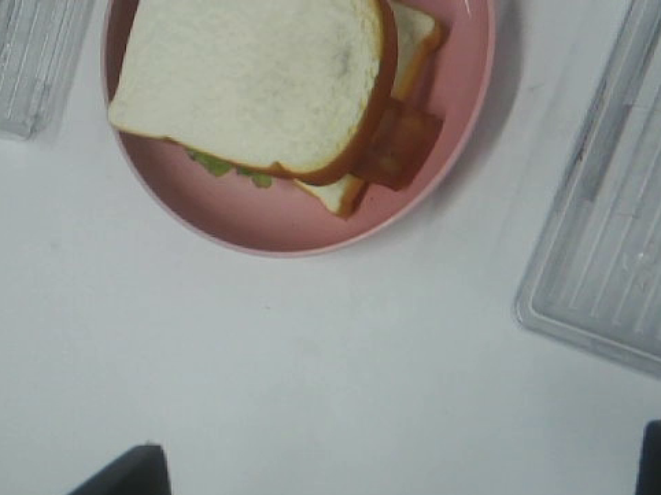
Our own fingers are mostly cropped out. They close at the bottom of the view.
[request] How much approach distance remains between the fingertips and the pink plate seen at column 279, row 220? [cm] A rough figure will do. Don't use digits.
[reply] twenty-six centimetres
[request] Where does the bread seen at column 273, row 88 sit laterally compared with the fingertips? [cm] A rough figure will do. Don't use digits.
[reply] left by five centimetres
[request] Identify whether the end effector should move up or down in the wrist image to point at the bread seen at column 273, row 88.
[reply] up
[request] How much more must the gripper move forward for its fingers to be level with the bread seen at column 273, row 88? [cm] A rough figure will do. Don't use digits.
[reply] twenty-three centimetres
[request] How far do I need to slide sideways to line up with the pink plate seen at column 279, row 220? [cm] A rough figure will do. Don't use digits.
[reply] left by five centimetres
